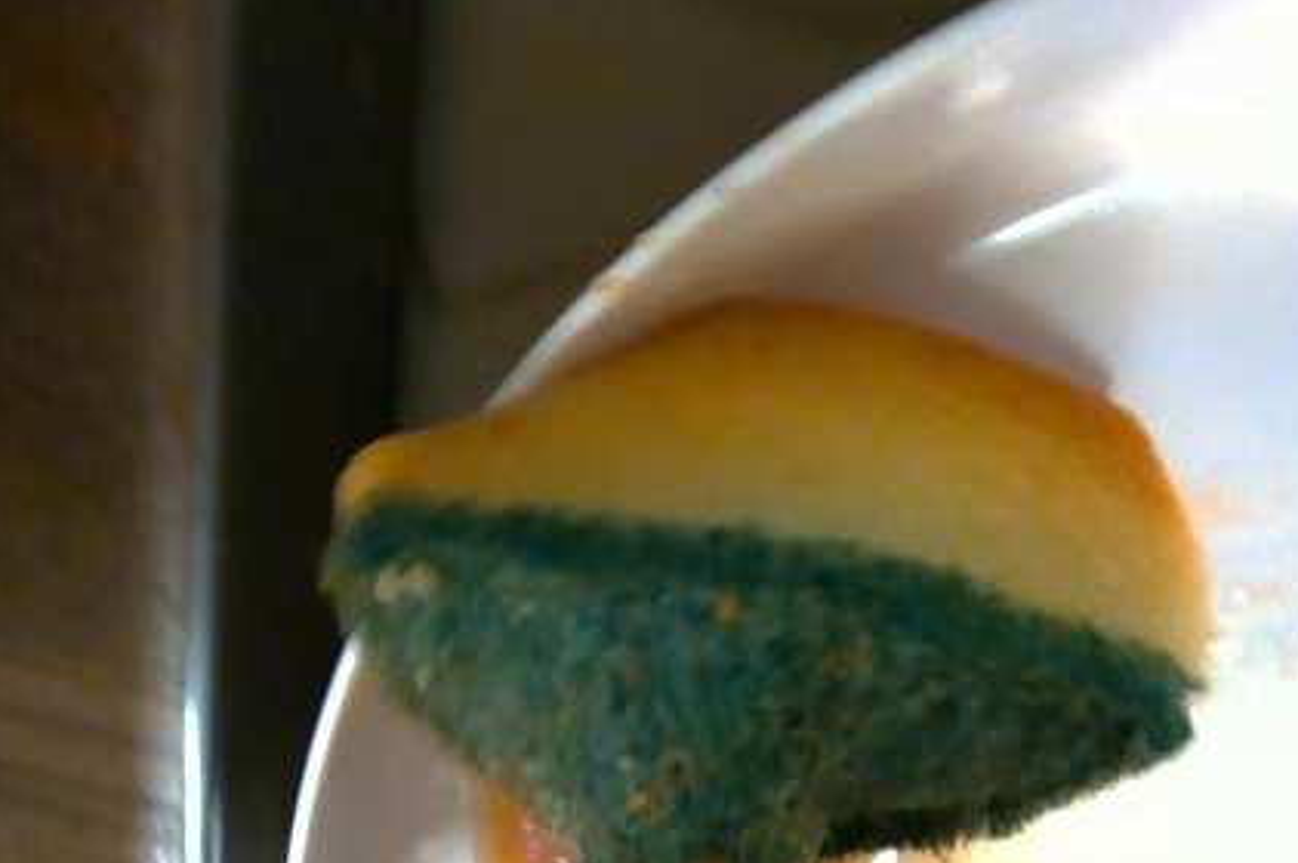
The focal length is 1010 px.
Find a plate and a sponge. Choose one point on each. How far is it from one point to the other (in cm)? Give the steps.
Plate: at (1281, 204), depth ≈ 7.3 cm
Sponge: at (775, 593), depth ≈ 6.5 cm
Gap across the image ≈ 4.7 cm
Depth gap = 7.3 − 6.5 = 0.8 cm
Total distance = √(gap across the image² + depth gap²) = √(4.7² + 0.8²) = 4.8 cm
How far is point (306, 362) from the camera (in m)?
0.097
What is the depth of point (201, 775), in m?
0.113
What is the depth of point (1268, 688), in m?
0.084
